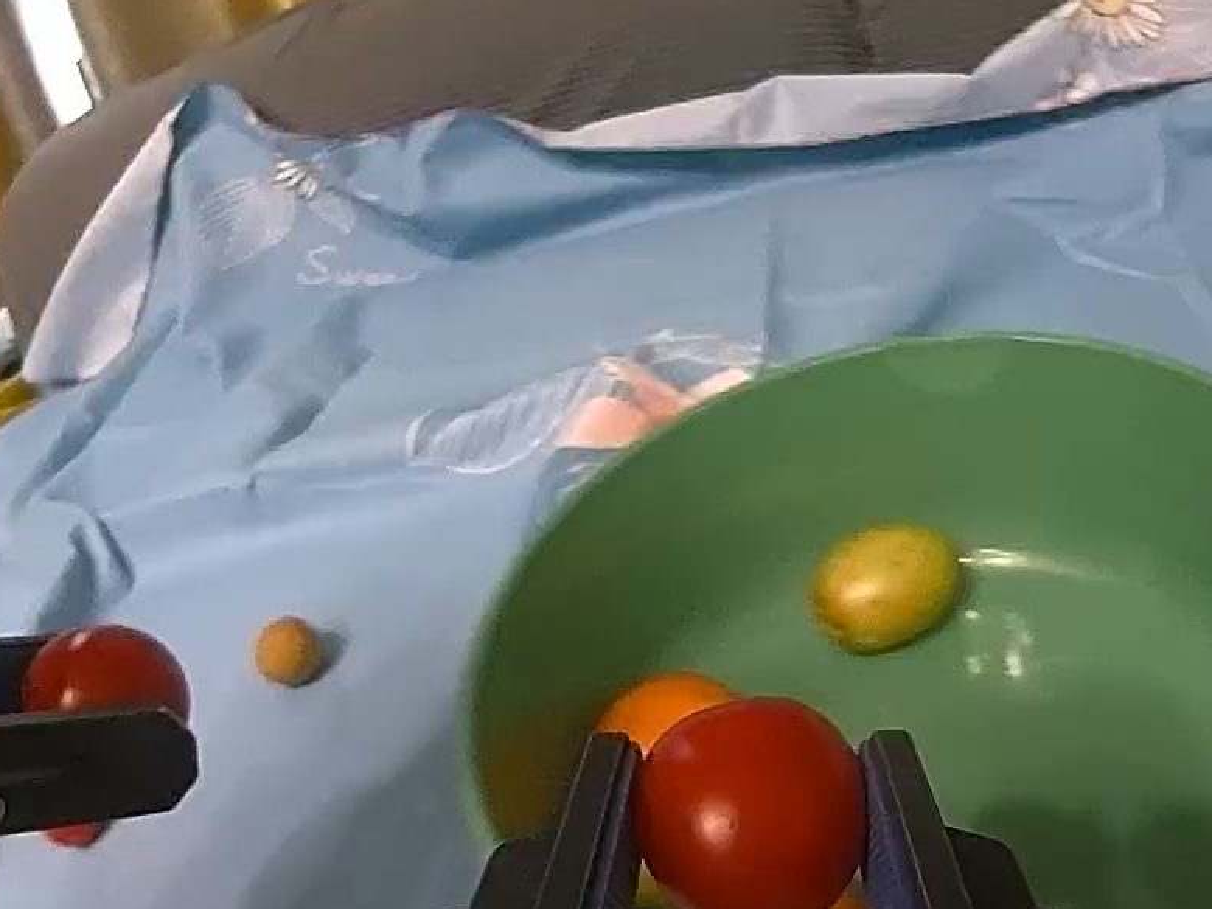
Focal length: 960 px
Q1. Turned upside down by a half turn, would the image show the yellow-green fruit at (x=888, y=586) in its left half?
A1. yes

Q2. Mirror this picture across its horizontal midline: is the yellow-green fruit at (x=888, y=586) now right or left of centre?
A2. right

